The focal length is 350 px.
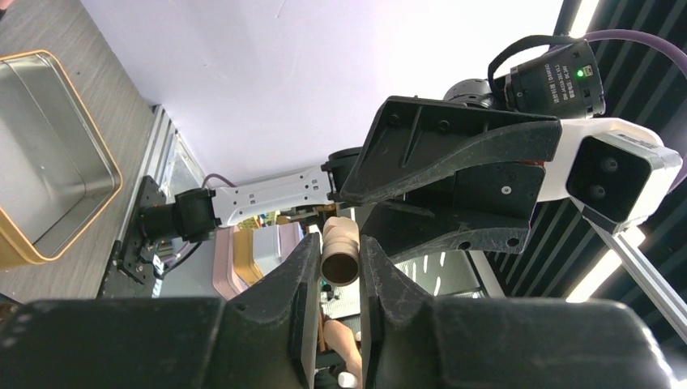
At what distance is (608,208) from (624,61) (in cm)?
240.0

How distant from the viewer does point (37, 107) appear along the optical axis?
429mm

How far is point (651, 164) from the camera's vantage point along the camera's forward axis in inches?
6.86

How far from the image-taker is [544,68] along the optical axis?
10.05 inches

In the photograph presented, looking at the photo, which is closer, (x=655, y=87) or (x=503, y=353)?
(x=503, y=353)

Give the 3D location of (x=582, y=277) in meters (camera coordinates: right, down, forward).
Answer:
(1.803, 0.623, 2.619)

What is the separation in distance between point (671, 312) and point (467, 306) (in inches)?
33.55

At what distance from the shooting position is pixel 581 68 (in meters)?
0.24

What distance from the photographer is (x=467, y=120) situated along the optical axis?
0.20 meters

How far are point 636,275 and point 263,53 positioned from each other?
0.87 metres

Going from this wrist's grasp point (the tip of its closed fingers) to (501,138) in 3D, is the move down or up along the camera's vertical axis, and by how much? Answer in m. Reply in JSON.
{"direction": "up", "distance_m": 0.049}

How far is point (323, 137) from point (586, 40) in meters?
0.73

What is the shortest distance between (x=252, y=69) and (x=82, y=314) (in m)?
0.79

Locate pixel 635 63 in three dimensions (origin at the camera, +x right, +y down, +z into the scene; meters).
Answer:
(1.603, -0.721, 1.901)

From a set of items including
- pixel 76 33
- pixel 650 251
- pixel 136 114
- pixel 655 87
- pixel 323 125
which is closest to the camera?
pixel 76 33

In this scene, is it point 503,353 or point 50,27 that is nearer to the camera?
point 503,353

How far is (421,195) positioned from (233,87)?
2.146 ft

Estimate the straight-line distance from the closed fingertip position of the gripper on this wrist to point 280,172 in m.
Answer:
0.87

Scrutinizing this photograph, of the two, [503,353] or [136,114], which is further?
[136,114]

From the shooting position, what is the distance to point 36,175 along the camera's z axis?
0.41 meters

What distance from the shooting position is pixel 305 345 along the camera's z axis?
0.07 metres

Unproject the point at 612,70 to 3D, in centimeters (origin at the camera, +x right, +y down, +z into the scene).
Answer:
(158.9, -73.1, 204.2)

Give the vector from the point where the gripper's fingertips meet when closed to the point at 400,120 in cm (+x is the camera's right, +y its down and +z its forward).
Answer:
(3.8, -6.4, 6.7)

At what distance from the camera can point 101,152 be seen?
465mm

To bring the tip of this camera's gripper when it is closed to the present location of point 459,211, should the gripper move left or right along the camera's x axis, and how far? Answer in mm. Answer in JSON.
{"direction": "right", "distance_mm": 81}

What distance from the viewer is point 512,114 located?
193 mm

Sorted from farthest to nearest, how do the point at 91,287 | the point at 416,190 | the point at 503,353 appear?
the point at 91,287
the point at 416,190
the point at 503,353
